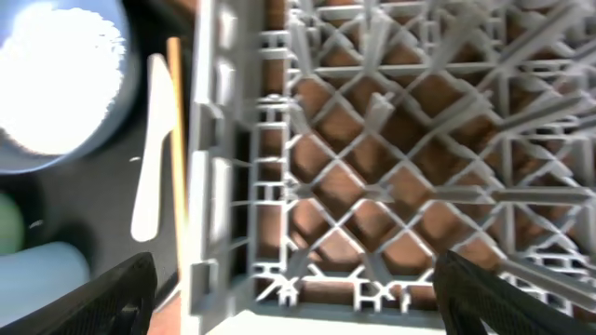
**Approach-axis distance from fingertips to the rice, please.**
about 25.6 centimetres

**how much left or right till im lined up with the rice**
24.0 centimetres to the left

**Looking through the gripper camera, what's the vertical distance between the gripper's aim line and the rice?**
5.4 centimetres up

